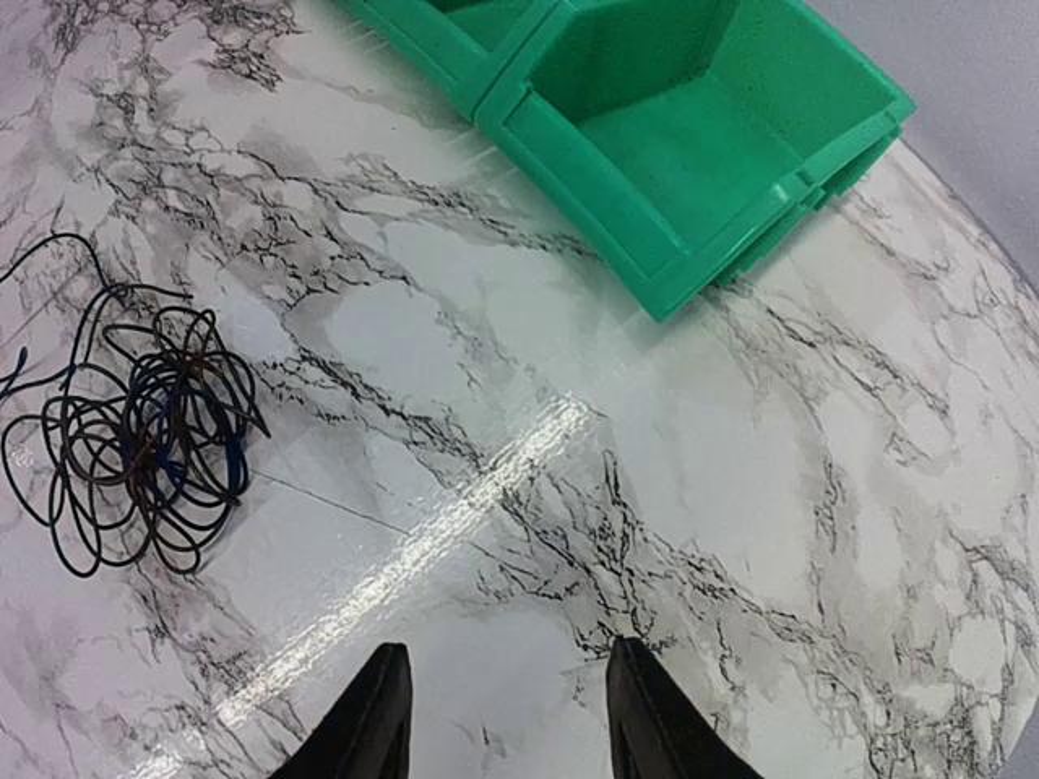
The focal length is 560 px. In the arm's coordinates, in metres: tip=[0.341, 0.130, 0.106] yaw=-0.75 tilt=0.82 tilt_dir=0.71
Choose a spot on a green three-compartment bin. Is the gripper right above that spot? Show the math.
Green three-compartment bin: at (687, 129)
Where the gripper would land: (478, 630)
Error right in the picture ≈ 0.112 m
Error up in the picture ≈ 0.239 m
Picture right, in the arm's axes = (cos(yaw), sin(yaw)) = (cos(-0.75), sin(-0.75)) = (0.732, -0.682)
Picture up, in the arm's axes = (-sin(yaw), cos(yaw)) = (0.682, 0.732)
Move = error right × picture right + error up × picture up = 0.112 × (0.732, -0.682) + 0.239 × (0.682, 0.732) = (0.245, 0.099) m
Target = tip + move = (0.341, 0.130) + (0.245, 0.099) = (0.586, 0.229) m
Length of the move = √(0.245² + 0.099²) = 0.264 m
Lined up (within 0.02 m)? 0.264 ≥ 0.02, so no
